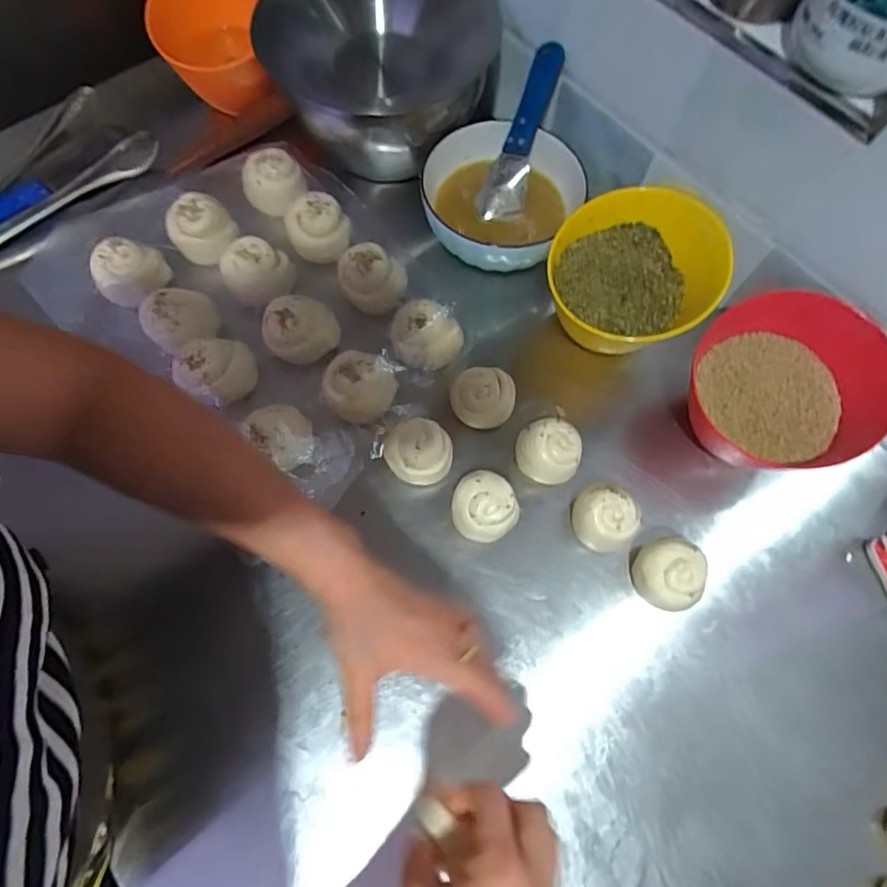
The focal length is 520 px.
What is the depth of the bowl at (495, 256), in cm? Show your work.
Edge pixels: (420, 196), (587, 196)
Real size ≈ 18.8 cm
Size in pixels = 587 − 420 = 167 px
Depth = focal length × real size ÷ size in pixels = 520 × 18.8 ÷ 167 = 58.5 cm
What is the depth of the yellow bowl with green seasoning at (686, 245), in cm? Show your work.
Edge pixels: (546, 270), (733, 270)
Real size ≈ 18.9 cm
Size in pixels = 733 − 546 = 187 px
Depth = focal length × real size ÷ size in pixels = 520 × 18.9 ÷ 187 = 52.6 cm
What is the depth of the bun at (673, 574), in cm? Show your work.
Edge pixels: (629, 572), (708, 572)
Real size ≈ 7.2 cm
Size in pixels = 708 − 629 = 79 px
Depth = focal length × real size ÷ size in pixels = 520 × 7.2 ÷ 79 = 47.4 cm
